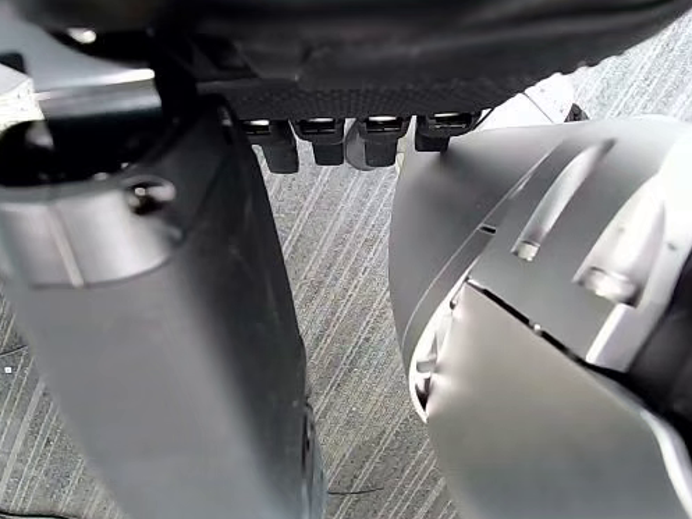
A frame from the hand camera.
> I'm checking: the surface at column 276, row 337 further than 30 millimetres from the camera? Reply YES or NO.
YES
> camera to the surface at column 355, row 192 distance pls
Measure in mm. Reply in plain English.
Roughly 582 millimetres from the viewpoint.
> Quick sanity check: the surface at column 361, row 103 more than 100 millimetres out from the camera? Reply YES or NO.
NO
